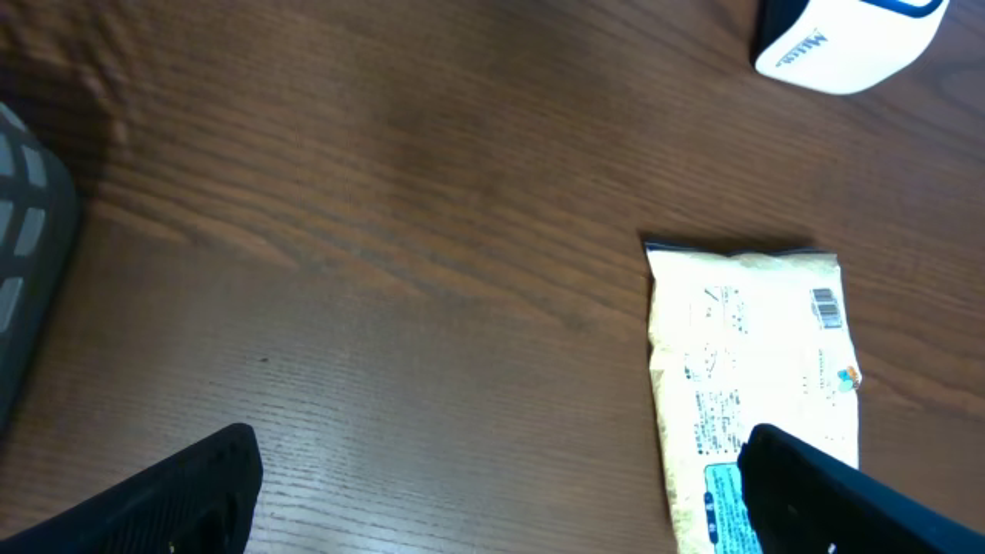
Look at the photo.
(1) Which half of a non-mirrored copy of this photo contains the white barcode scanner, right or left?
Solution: right
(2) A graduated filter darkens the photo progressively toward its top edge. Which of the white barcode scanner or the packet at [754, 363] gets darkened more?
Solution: the white barcode scanner
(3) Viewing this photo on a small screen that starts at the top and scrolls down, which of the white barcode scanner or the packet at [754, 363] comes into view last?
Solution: the packet
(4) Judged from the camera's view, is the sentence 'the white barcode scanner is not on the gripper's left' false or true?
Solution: true
